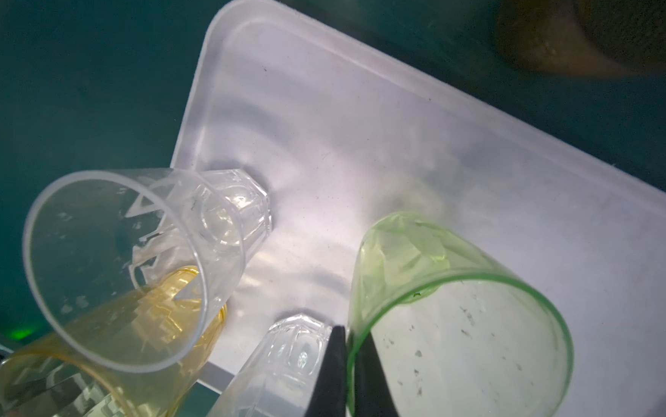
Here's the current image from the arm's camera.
What depth would a depth sensor at the camera report for the tray at pixel 373,121? 16.5 cm.
distance the point at 640,196 and the tray at pixel 373,121 17.2 cm.
At what distance from the camera does the point at 640,196 appear? 15.1 cm.
What's the camera depth reading for the point at 104,350? 11.8 cm.
distance from camera to the point at 379,384? 6.9 cm.
What's the depth to the point at 197,66? 16.7 cm.
how far away is the point at 87,30 from the camera in this shot 18.1 cm.
Could you check if the point at 270,245 is closer to the camera than 10 cm? Write 1 for yes and 0 for no. 0
